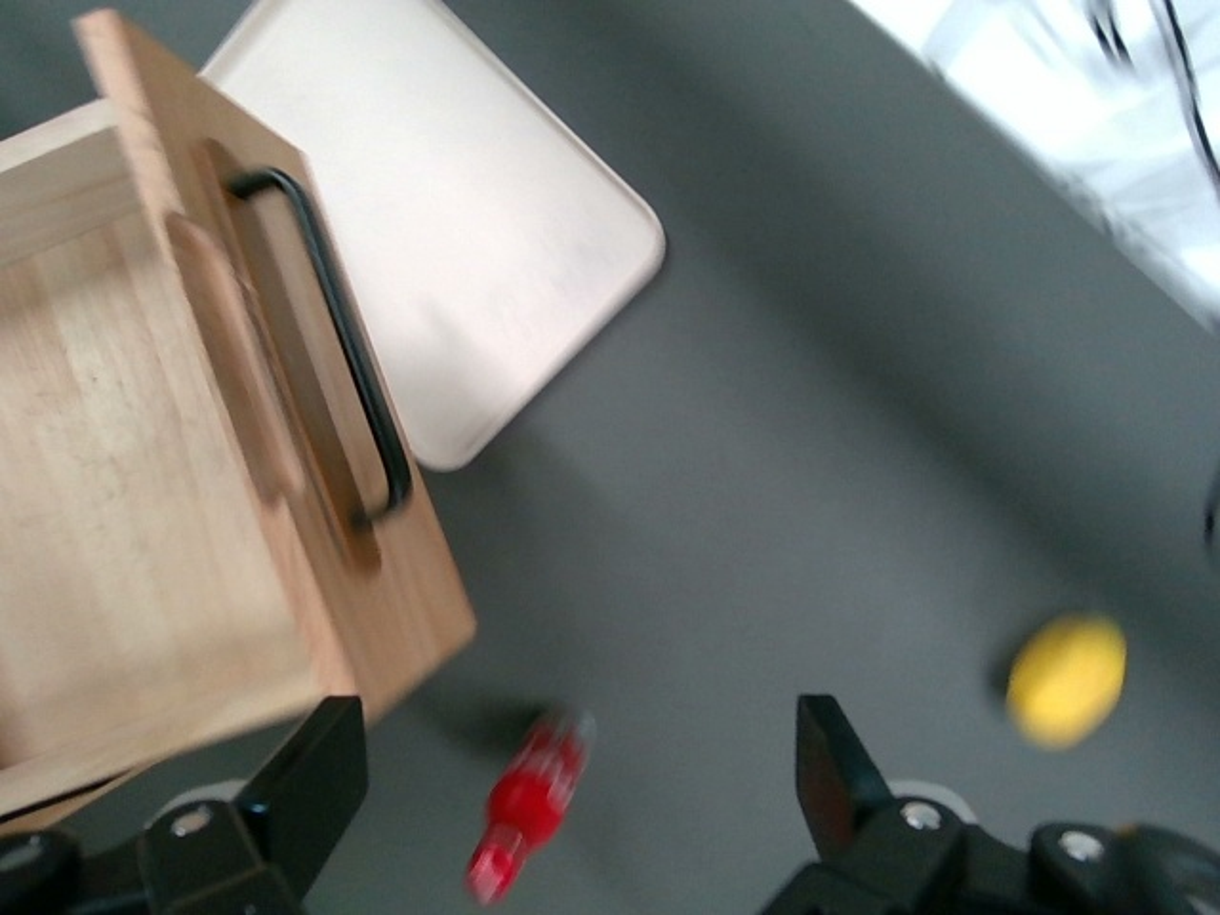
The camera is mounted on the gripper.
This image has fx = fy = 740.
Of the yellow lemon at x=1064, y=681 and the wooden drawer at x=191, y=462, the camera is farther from the yellow lemon.
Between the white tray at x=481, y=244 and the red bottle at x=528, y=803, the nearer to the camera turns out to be the red bottle.
